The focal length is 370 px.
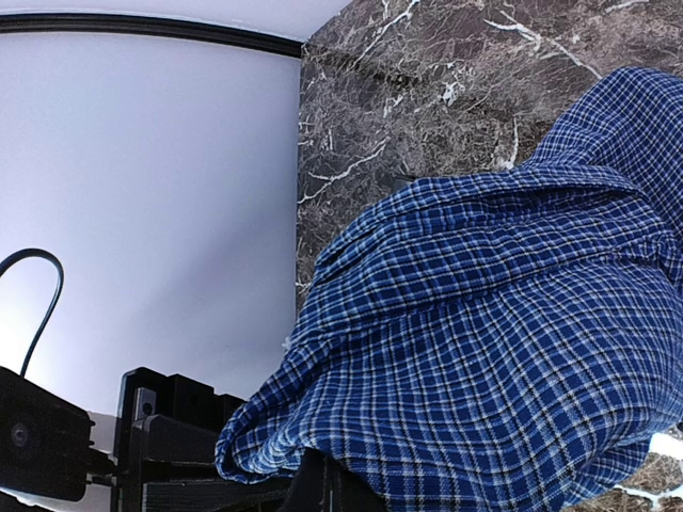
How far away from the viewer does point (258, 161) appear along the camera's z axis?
69.7cm

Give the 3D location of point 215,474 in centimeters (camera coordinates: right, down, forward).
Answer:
(-4.3, 8.0, 11.3)

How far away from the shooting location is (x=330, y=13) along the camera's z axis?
57.8cm

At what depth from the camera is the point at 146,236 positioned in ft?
1.976

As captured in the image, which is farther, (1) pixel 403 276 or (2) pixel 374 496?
(1) pixel 403 276

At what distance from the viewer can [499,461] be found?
0.083 meters

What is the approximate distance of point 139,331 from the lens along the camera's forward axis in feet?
1.968

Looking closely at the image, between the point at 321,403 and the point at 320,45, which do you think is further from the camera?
the point at 320,45

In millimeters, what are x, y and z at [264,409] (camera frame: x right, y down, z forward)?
(-22, 49, 109)

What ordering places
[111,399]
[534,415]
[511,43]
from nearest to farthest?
[534,415] → [511,43] → [111,399]

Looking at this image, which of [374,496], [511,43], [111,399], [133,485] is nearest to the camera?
[374,496]

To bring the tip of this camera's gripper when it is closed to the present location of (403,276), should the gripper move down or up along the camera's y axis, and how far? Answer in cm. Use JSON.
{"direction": "up", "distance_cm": 4.5}

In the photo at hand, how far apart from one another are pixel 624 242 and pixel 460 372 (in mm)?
96

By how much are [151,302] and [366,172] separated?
0.444 m

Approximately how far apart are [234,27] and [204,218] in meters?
0.402

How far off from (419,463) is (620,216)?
136mm

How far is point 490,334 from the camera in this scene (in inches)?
4.39

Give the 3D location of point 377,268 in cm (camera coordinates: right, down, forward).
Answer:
(1.7, 0.4, 13.3)

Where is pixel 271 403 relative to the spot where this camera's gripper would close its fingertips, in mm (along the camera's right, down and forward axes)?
(-20, -5, 15)

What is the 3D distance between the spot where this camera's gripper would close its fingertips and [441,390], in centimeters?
3.6

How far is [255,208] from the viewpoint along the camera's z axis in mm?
699

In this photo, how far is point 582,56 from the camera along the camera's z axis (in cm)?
23.0

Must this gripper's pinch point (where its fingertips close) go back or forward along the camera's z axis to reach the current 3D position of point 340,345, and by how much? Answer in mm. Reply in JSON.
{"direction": "forward", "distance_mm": 29}

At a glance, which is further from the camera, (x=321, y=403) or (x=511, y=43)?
(x=511, y=43)

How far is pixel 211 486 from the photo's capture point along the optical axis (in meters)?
0.105

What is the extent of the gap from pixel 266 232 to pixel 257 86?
0.302 metres

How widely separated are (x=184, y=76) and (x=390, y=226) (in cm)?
65.3
